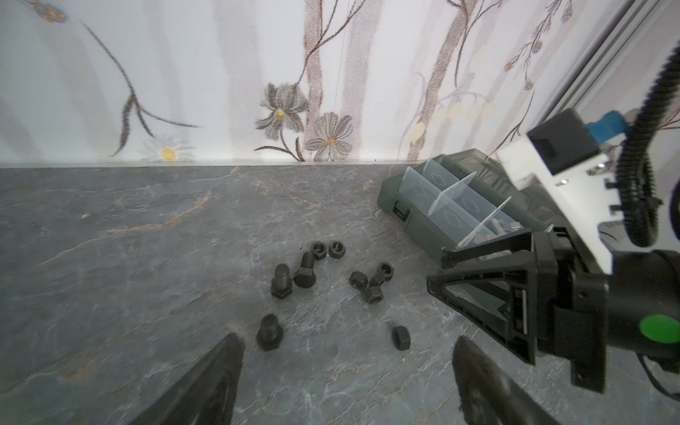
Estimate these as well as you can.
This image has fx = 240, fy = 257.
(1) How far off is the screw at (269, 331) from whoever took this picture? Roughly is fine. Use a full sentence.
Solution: From where the picture was taken, the screw at (269, 331) is about 22 centimetres away.
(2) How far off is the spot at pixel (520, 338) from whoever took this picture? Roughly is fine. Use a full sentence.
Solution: From where the picture was taken, the spot at pixel (520, 338) is about 16 centimetres away.
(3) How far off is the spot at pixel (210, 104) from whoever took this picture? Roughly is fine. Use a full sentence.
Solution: From where the picture was taken, the spot at pixel (210, 104) is about 38 centimetres away.
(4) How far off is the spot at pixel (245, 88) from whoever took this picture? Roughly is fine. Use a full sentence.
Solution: From where the picture was taken, the spot at pixel (245, 88) is about 38 centimetres away.
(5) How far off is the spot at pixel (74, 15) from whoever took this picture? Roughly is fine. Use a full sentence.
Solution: From where the picture was taken, the spot at pixel (74, 15) is about 28 centimetres away.
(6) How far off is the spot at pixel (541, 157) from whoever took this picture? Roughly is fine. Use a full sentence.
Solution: From where the picture was taken, the spot at pixel (541, 157) is about 15 centimetres away.
